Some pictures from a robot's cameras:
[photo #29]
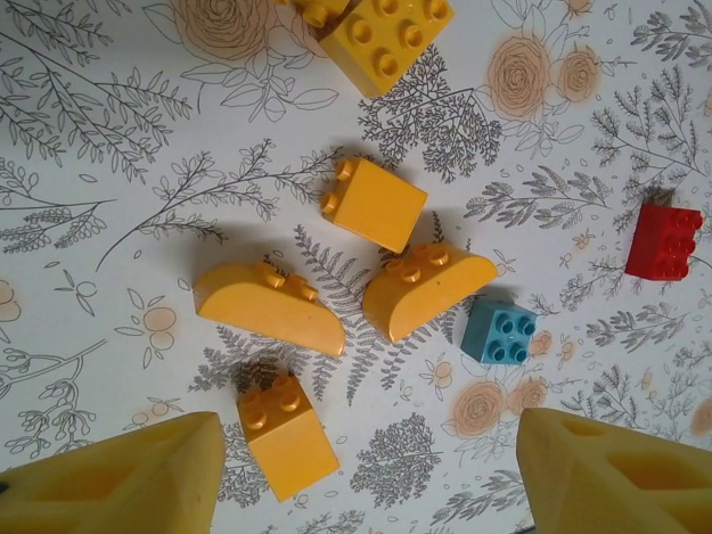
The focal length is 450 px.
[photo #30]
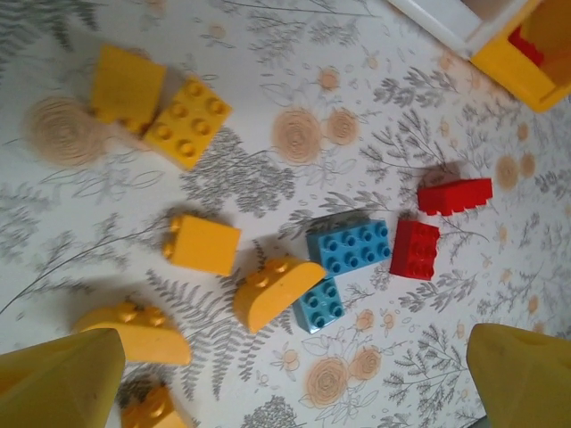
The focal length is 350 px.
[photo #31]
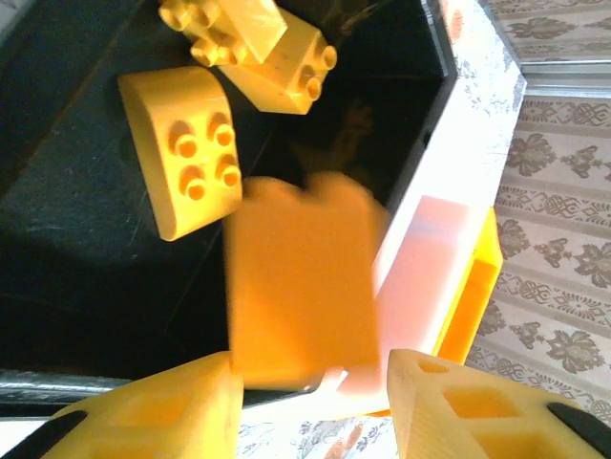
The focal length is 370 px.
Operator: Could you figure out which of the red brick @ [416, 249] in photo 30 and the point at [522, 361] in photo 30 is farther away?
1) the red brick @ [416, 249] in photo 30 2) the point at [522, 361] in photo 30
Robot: 1
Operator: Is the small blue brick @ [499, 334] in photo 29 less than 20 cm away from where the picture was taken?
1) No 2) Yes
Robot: 1
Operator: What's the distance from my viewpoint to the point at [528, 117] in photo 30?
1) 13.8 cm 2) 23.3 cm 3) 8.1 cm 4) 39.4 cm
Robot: 4
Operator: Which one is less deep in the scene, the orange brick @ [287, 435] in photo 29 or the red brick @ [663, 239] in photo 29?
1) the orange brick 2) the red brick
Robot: 1
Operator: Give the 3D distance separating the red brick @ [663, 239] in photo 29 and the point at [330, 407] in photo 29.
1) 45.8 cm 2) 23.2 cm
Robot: 2
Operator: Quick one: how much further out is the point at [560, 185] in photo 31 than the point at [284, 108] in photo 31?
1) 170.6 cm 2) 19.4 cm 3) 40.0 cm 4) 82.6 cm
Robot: 3
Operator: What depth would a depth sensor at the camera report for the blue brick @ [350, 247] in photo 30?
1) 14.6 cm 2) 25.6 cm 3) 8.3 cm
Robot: 2
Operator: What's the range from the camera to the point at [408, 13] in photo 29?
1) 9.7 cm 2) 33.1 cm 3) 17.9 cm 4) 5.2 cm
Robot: 3
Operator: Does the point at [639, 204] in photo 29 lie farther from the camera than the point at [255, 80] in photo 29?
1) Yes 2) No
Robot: 1
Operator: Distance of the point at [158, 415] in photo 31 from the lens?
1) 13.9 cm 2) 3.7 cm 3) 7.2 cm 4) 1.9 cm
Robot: 3
